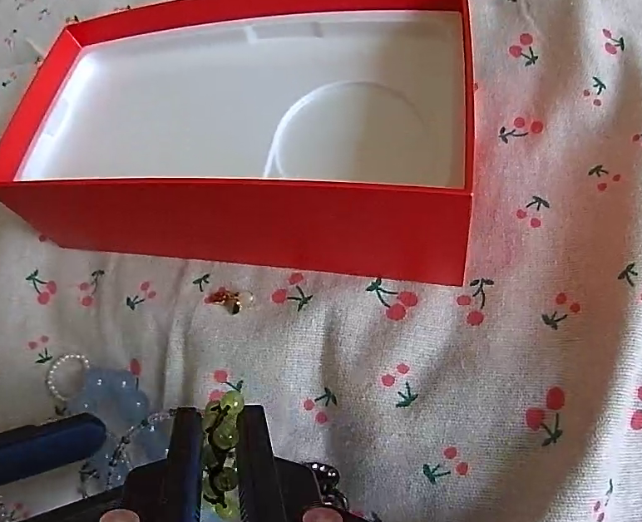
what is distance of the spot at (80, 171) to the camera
The spot at (80, 171) sits 185 mm from the camera.

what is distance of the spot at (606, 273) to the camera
The spot at (606, 273) sits 150 mm from the camera.

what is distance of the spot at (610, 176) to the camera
The spot at (610, 176) sits 165 mm from the camera.

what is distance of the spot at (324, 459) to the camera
The spot at (324, 459) sits 160 mm from the camera.

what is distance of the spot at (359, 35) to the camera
The spot at (359, 35) sits 176 mm from the camera.

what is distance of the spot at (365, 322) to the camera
The spot at (365, 322) sits 171 mm from the camera.

